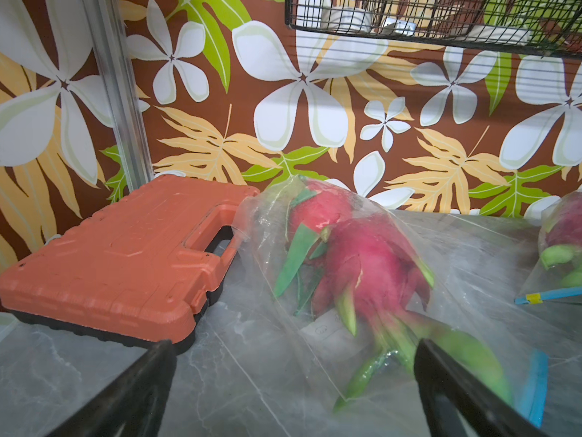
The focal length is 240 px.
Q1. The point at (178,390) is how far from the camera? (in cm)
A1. 21.3cm

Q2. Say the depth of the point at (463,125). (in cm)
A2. 47.9cm

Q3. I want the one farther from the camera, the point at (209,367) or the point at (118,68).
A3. the point at (118,68)

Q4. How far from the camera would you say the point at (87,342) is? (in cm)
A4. 24.1cm

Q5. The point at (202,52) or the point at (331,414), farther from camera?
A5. the point at (202,52)

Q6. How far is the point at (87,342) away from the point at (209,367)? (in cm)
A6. 12.5cm

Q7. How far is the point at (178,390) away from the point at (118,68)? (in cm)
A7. 46.5cm

